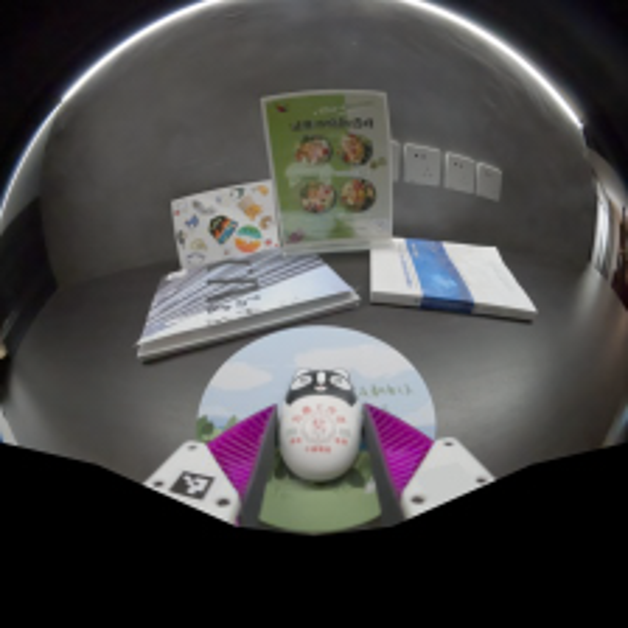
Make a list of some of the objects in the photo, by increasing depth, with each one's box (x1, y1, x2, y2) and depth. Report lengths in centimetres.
1. white card with stickers: [143, 440, 241, 524]; 7.0 cm
2. round mouse pad: [196, 325, 435, 533]; 24.0 cm
3. blue and white book: [137, 250, 359, 362]; 33.1 cm
4. blue and white book: [370, 238, 538, 320]; 35.1 cm
5. green menu sign: [261, 90, 392, 252]; 35.1 cm
6. white wall socket: [404, 143, 440, 185]; 42.0 cm
7. white wall socket: [446, 154, 477, 193]; 42.3 cm
8. white wall socket: [477, 163, 502, 202]; 42.4 cm
9. white card with stickers: [171, 179, 280, 269]; 44.5 cm

